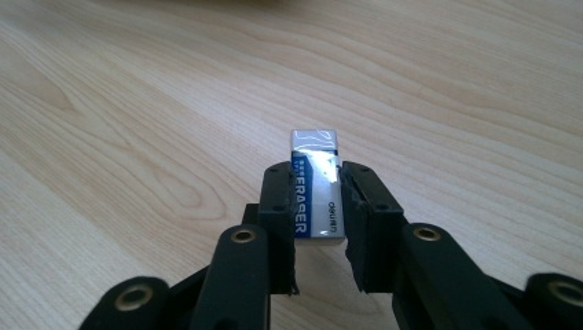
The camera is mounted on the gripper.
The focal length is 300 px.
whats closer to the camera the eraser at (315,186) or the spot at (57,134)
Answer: The eraser at (315,186).
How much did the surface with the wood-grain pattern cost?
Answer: I can't tell from the photo.
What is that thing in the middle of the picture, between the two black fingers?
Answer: It's an eraser in a blue, white and silvery wrapper.
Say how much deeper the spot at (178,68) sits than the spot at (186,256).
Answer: 5.9 cm.
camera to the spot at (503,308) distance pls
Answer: 4.8 cm.
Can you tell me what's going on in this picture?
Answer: A black two-fingered gripper is holding a small wrapped eraser over a light wood-grain surface.
